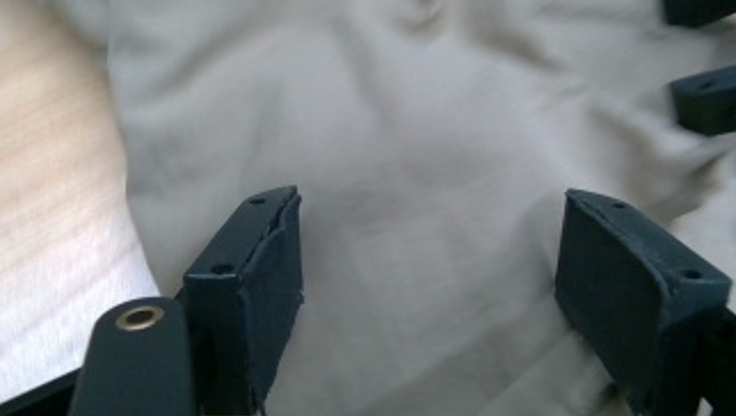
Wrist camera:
Q1. What's the depth to the spot at pixel x=72, y=136? I need it in millimetres. Tell me briefly.
A1. About 150 millimetres from the camera.

Q2. What's the depth to the spot at pixel x=264, y=122? I need it in millimetres. Tell me briefly.
A2. About 148 millimetres from the camera.

Q3. What's the depth to the spot at pixel x=373, y=293? I need it in millimetres. Tell me briefly.
A3. About 118 millimetres from the camera.

